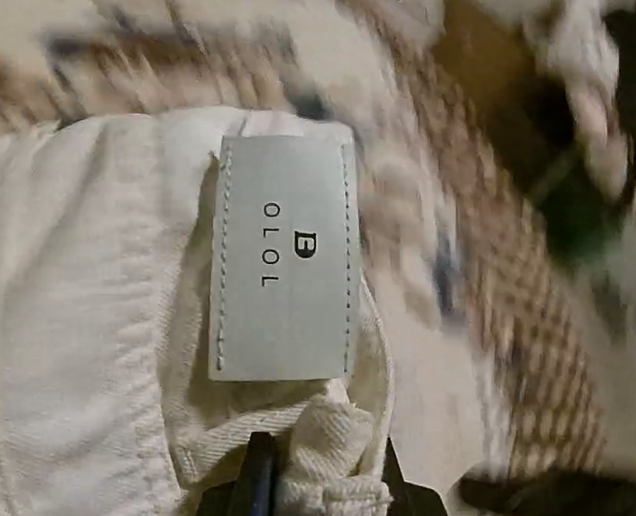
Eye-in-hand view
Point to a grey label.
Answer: (283, 261)
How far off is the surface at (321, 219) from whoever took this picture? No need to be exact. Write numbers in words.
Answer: fifteen centimetres
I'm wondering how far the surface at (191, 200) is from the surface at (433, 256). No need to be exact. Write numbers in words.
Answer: twenty-three centimetres
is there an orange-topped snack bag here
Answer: no
